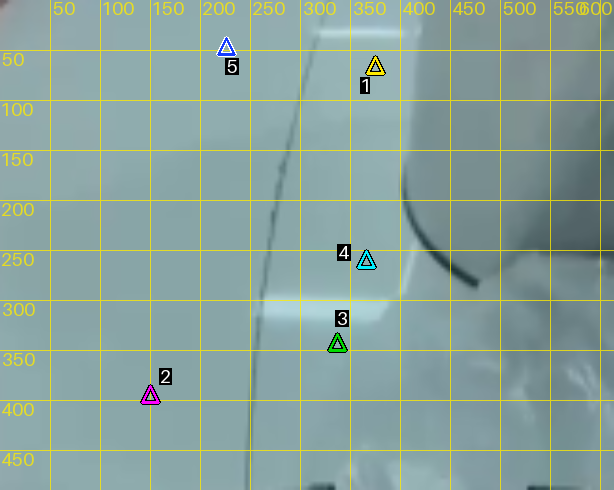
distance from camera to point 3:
309 millimeters.
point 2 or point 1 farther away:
Point 1.
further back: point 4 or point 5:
Point 5.
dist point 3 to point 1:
365 millimeters.
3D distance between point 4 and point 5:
414 millimeters.
